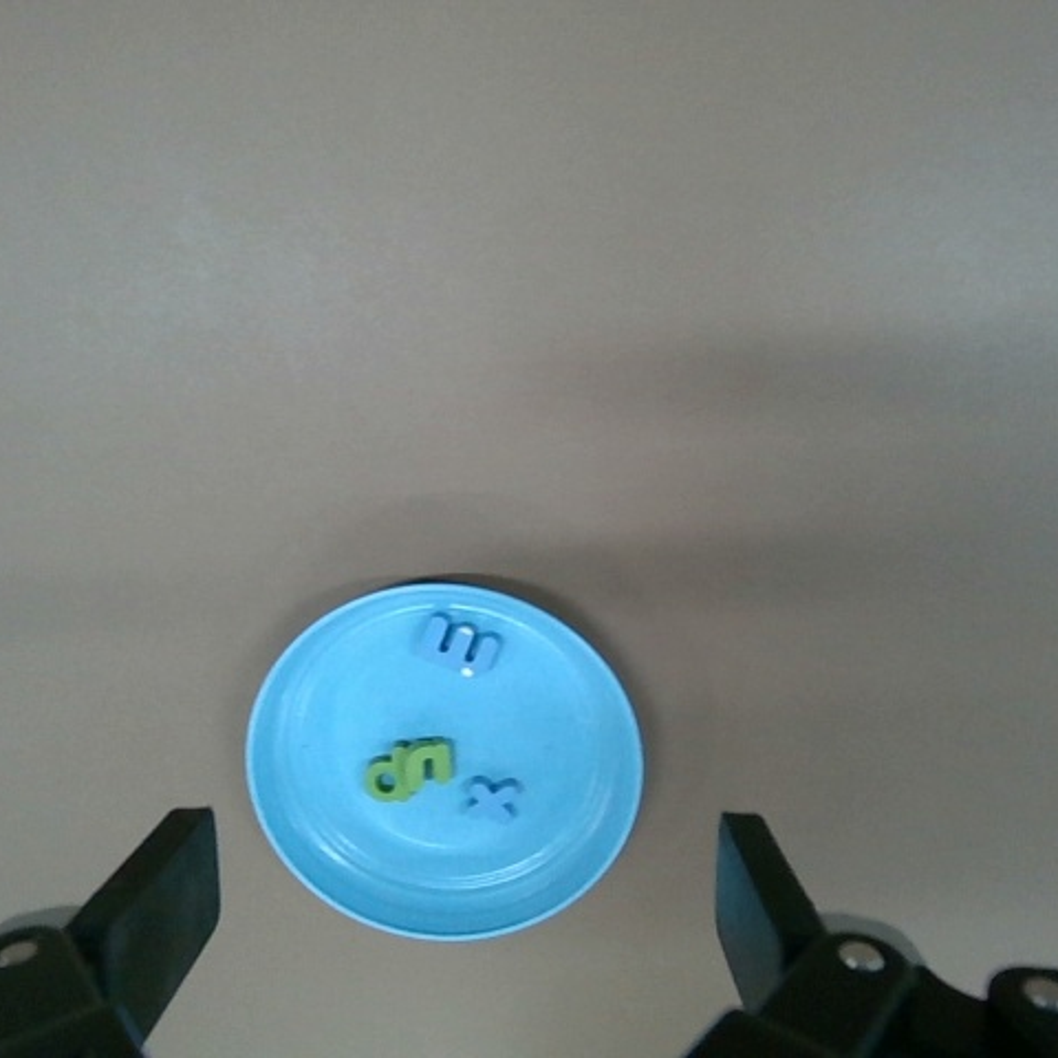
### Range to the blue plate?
Its depth is about 446mm.

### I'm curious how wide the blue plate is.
Probably around 199mm.

